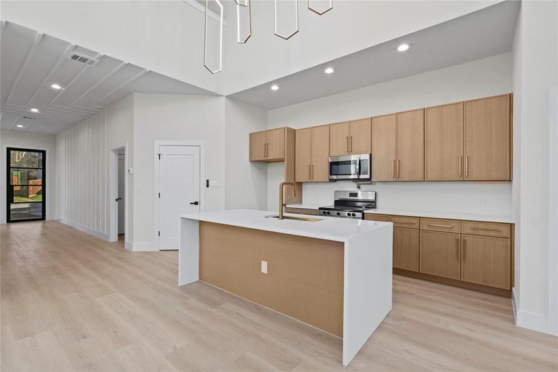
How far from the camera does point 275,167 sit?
5.77 meters

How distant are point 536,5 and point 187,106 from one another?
479cm

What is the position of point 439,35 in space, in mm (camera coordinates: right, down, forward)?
(1743, -1638, 2971)

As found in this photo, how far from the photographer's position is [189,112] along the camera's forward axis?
512cm

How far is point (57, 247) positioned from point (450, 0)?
7.05 meters

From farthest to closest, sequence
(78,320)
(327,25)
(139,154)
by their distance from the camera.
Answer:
(139,154) → (327,25) → (78,320)

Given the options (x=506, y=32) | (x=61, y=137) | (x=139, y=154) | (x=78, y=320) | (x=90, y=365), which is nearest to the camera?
(x=90, y=365)

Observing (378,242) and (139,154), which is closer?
(378,242)

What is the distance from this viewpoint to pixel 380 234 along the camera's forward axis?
7.51ft

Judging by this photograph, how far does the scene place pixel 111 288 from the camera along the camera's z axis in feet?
10.3

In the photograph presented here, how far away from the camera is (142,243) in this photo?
16.3 feet

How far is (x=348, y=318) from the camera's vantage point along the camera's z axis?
5.93ft

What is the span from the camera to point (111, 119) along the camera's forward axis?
18.8 feet

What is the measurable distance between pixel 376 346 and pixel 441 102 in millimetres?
3348

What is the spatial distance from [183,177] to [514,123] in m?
4.80

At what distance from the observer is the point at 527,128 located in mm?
2330

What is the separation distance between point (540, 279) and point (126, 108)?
6268 millimetres

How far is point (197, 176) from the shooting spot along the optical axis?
5.12 m

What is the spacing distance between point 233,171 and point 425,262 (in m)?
3.50

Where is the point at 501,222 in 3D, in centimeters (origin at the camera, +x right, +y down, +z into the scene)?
(236, 39, 291)

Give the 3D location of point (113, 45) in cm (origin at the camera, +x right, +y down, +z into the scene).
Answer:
(-221, -187, 365)

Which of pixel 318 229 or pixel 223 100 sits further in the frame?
pixel 223 100

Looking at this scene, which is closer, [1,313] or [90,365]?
[90,365]
